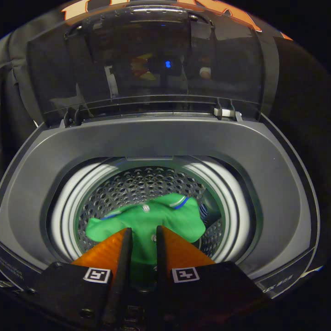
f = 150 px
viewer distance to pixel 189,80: 175 mm
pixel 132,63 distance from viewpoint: 151 mm
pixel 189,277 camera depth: 57 mm
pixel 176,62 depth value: 153 mm
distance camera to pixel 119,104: 196 mm
